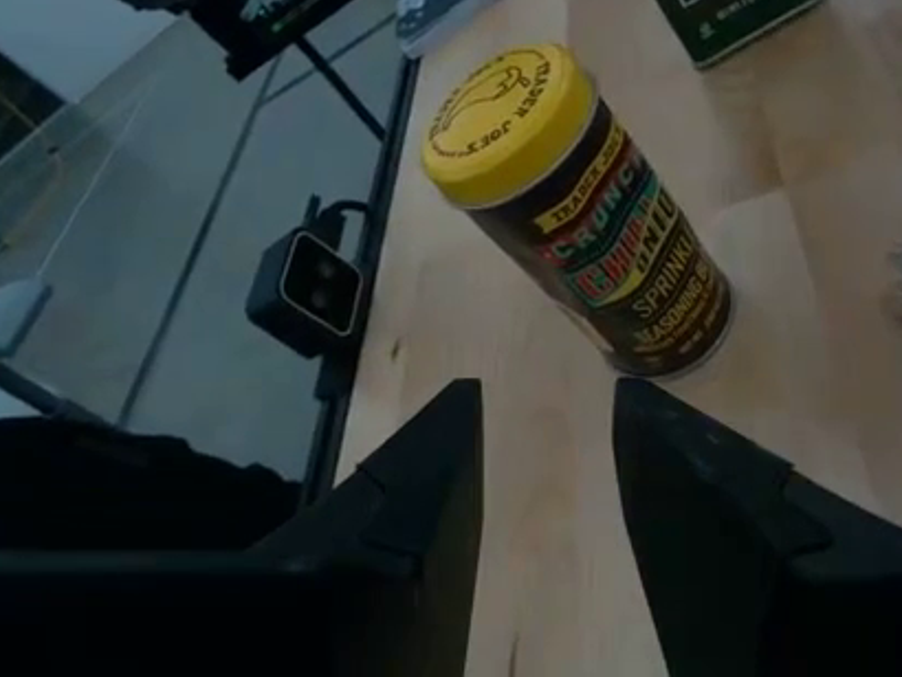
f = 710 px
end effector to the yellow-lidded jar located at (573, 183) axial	0.08 m.
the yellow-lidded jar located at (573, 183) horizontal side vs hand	Right.
